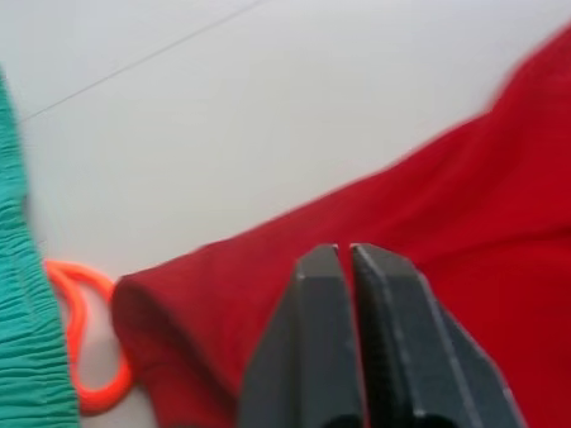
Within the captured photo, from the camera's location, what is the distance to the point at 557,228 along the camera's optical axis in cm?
15.8

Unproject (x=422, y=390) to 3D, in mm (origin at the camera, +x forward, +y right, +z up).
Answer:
(59, 16, -21)

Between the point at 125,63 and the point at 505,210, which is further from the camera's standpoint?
the point at 125,63

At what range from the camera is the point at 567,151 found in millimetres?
183

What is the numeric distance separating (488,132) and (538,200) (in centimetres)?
3.3

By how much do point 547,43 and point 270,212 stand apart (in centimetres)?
16.7

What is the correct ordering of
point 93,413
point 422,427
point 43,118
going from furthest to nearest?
point 43,118, point 93,413, point 422,427

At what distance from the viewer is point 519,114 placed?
0.639 ft

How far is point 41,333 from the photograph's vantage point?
0.133 metres

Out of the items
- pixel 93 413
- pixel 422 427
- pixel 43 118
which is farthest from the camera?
pixel 43 118

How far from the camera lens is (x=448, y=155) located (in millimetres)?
180

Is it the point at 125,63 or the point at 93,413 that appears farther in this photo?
the point at 125,63

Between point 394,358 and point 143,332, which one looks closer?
point 394,358

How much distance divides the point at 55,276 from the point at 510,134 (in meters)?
0.167

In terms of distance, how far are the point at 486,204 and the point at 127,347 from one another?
120 millimetres

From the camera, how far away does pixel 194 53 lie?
26.7 centimetres

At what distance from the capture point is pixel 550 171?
0.578 feet

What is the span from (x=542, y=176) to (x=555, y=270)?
41 millimetres

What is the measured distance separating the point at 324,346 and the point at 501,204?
0.406ft

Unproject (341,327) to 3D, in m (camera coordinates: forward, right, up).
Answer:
(0.066, 0.007, -0.015)

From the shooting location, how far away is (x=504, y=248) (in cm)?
15.5

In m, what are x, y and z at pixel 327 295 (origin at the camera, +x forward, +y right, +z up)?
(0.070, 0.006, -0.011)

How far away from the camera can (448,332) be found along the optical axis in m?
0.067
